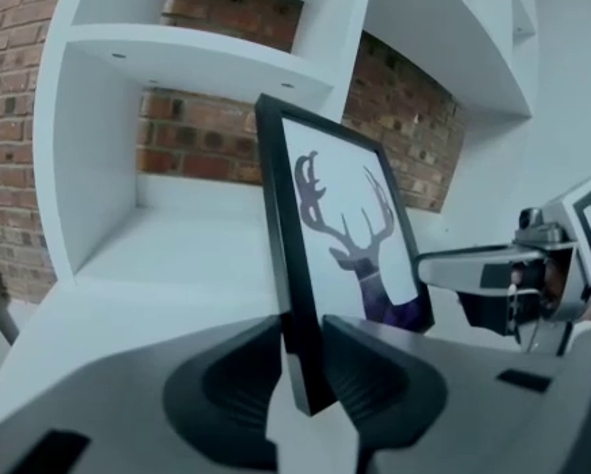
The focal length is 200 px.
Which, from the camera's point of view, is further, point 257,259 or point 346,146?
point 257,259

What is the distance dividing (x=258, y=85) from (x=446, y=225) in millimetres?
801

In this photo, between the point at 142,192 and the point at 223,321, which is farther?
the point at 142,192

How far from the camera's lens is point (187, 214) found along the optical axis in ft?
1.223

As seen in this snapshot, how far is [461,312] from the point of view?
27.6cm

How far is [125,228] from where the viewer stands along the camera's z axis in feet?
0.897

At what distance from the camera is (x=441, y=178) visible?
29.18 inches

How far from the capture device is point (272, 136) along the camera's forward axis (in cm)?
11.8

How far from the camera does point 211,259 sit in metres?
0.272

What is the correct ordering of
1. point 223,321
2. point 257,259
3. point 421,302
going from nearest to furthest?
point 421,302 → point 223,321 → point 257,259

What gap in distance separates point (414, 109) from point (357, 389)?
2.538 ft

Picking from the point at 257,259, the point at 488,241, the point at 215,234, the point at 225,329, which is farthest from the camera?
the point at 488,241

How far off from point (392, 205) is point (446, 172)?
85.7 cm

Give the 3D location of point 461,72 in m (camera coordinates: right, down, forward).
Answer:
(0.439, -0.425, 0.341)

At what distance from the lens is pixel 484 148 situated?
513mm

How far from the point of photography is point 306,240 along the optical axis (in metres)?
0.118

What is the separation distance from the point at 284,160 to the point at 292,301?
0.082 meters

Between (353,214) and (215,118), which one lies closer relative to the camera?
(353,214)

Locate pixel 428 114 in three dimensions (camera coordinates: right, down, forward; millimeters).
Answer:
(474, -431, 570)

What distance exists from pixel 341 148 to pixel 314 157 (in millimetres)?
29

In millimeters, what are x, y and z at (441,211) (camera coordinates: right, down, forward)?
(580, -90, 699)

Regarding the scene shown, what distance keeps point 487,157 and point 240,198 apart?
80.7 centimetres

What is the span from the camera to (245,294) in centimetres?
23.7
